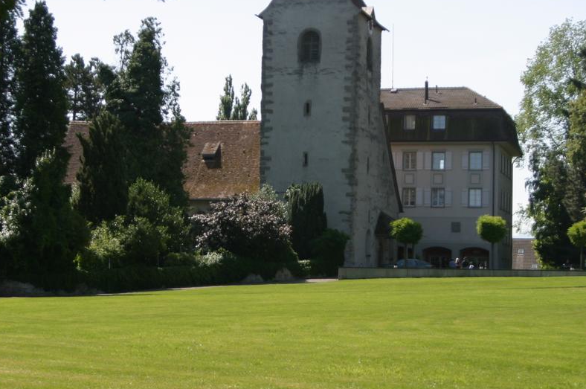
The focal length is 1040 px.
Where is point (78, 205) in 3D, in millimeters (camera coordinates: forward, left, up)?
(49035, 10097, -526)

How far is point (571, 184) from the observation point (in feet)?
235

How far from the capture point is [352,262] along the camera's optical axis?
2420 inches

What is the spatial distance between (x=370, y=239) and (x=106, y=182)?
22229 millimetres

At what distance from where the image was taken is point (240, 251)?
52136 mm

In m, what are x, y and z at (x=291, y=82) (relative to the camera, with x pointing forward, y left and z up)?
(63.27, 0.11, 6.80)

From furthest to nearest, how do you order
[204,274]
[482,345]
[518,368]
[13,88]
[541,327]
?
[13,88] > [204,274] > [541,327] > [482,345] > [518,368]

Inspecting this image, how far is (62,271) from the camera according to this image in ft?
126

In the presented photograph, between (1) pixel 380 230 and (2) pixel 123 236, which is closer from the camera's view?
(2) pixel 123 236

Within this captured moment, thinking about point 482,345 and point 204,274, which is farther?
point 204,274

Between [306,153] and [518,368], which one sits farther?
[306,153]

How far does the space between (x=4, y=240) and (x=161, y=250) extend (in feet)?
30.6

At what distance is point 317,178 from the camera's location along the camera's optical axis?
6250 cm

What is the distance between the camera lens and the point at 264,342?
52.6 feet

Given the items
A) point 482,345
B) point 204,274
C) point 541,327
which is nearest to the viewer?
point 482,345

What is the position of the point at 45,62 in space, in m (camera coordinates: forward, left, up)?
(53.91, 12.77, 6.83)

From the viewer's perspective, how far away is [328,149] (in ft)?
205

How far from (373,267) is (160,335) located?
4110 centimetres

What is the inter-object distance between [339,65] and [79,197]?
66.1ft

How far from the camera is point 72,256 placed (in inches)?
1540

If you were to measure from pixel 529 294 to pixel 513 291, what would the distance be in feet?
9.46

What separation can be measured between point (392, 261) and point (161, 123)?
21182mm

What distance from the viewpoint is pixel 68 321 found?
2053 centimetres
